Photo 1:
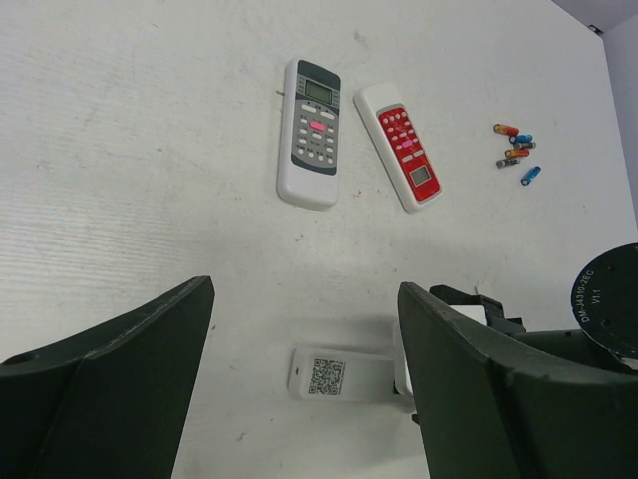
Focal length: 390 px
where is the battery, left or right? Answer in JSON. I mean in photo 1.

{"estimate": "right"}

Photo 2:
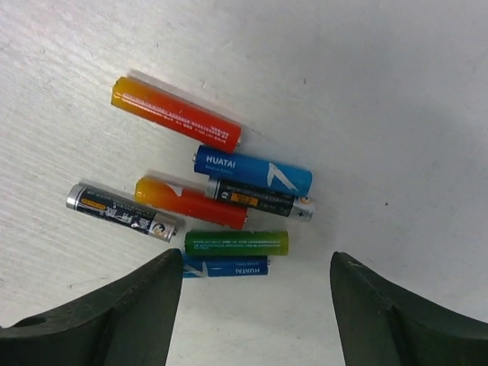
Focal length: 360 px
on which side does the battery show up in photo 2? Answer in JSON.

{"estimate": "left"}

